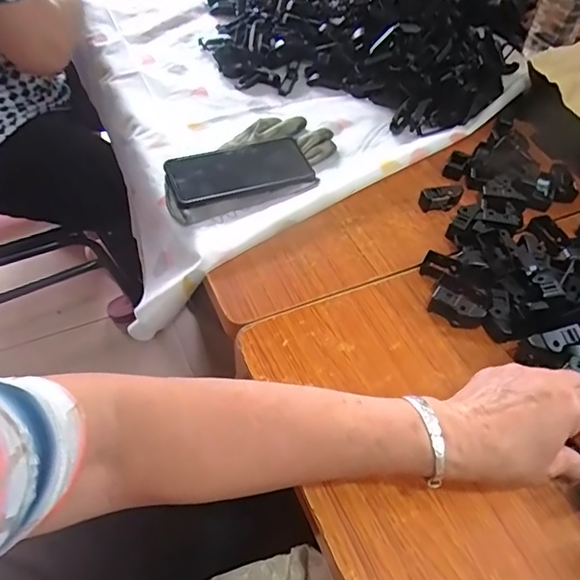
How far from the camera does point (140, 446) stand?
0.289 m

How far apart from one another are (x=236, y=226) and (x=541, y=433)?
0.342m

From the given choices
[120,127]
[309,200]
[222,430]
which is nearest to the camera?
[222,430]

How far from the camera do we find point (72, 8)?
70.4 cm

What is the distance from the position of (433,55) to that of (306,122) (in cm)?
20.3

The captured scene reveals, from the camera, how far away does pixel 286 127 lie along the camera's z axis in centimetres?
62.7

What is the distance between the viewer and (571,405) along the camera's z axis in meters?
0.333

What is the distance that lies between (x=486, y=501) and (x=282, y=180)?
378 millimetres

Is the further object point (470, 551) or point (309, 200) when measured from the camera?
point (309, 200)

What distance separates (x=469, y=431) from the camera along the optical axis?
1.068 feet

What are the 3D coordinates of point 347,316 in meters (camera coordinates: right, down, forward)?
(0.054, 0.025, 0.477)

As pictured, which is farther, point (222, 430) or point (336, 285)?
point (336, 285)

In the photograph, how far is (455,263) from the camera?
0.509 meters

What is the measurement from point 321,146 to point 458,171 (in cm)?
16.8

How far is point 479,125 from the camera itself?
0.664 meters

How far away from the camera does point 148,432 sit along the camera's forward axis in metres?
0.289

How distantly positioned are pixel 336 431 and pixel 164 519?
0.264 meters

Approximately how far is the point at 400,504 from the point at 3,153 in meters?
0.700

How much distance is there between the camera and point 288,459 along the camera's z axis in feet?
1.002

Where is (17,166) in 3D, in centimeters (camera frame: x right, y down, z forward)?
(-39.8, -18.1, 73.8)

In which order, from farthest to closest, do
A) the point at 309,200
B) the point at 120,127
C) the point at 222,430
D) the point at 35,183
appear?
the point at 35,183
the point at 120,127
the point at 309,200
the point at 222,430

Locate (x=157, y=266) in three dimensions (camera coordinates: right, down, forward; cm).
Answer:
(-14.9, -2.6, 56.5)

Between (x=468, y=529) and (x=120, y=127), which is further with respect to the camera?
(x=120, y=127)
